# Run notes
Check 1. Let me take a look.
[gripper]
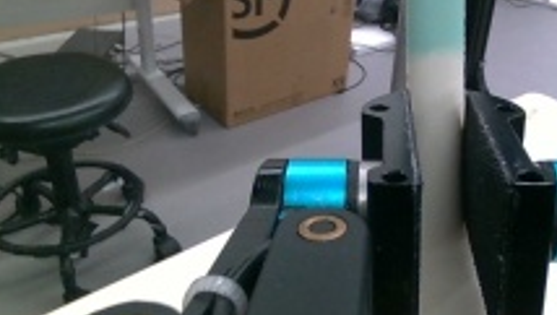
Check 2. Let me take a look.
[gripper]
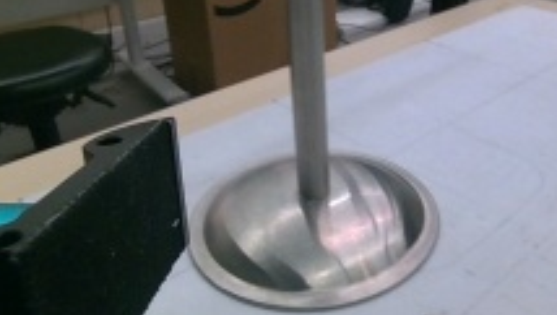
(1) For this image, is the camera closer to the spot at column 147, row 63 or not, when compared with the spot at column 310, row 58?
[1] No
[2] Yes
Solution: 1
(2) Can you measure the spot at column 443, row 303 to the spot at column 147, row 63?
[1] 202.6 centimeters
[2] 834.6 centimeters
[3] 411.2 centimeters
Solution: 1
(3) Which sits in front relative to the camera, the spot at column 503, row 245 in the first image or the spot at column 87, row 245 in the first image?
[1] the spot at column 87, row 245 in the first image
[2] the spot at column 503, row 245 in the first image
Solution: 2
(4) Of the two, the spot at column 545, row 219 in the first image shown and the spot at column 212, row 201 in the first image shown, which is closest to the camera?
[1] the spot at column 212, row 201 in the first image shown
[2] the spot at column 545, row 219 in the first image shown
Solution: 2
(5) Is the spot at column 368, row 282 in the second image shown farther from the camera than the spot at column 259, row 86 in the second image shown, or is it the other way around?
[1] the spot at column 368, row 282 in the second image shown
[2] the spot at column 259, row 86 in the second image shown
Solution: 2
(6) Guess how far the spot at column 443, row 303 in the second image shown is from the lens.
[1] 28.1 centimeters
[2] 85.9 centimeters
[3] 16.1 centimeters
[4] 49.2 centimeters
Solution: 1
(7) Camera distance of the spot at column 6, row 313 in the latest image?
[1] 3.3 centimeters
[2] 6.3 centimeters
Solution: 2
